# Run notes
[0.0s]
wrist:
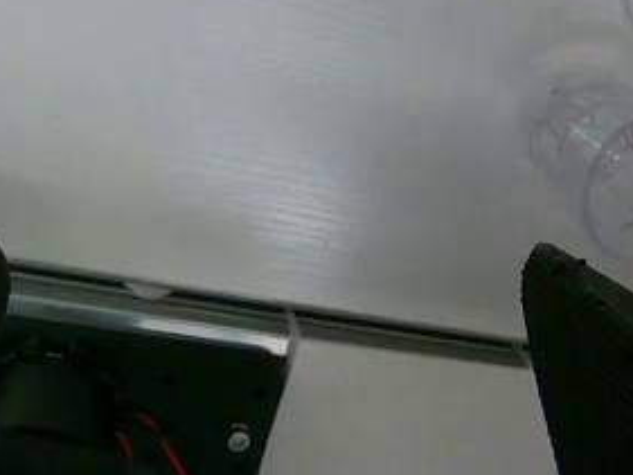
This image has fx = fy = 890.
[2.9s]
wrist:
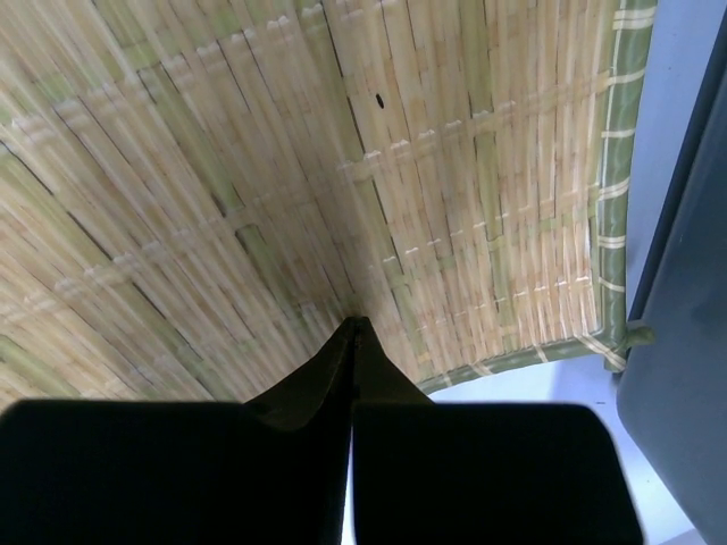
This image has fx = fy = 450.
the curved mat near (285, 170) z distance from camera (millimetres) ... 113
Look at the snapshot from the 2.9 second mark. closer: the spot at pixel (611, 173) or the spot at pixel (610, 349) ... spot at pixel (611, 173)
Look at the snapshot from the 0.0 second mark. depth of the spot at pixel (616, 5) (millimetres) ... 362
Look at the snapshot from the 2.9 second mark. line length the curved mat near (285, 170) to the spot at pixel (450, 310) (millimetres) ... 75
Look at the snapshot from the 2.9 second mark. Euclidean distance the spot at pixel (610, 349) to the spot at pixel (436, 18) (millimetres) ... 144
